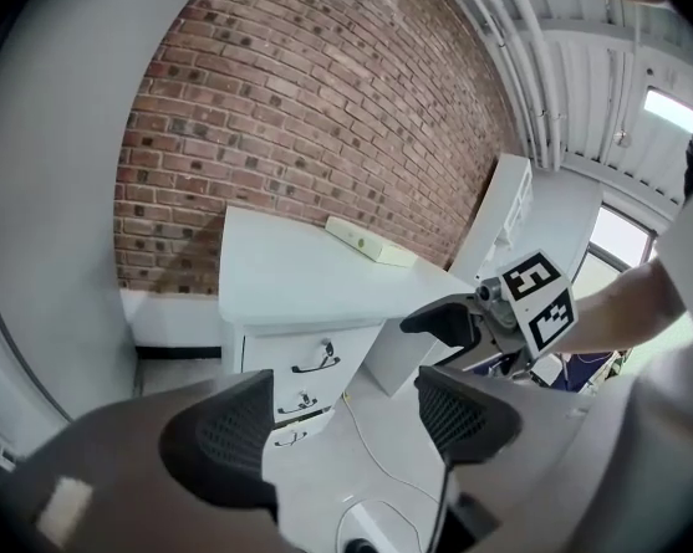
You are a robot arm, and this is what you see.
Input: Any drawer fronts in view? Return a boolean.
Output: True
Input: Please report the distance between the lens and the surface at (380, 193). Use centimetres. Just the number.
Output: 91.0
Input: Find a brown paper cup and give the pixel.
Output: Not in the image.
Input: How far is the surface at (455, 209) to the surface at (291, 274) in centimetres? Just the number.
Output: 153.1
